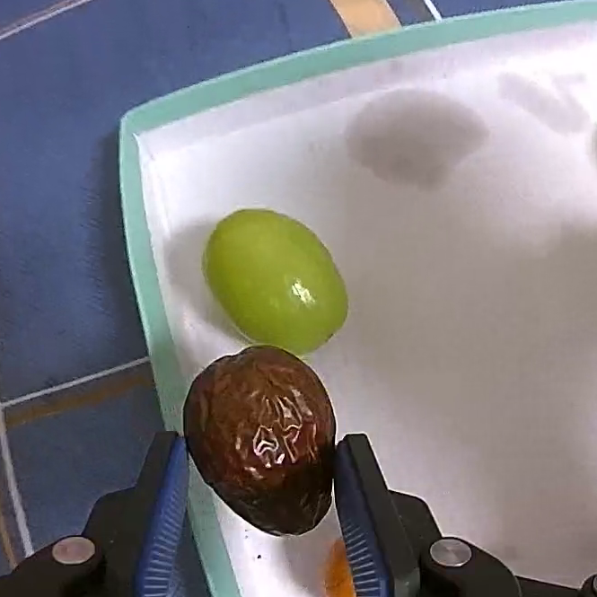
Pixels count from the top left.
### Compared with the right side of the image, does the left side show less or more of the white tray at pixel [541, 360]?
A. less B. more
A

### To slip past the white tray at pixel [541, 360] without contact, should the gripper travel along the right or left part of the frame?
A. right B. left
B

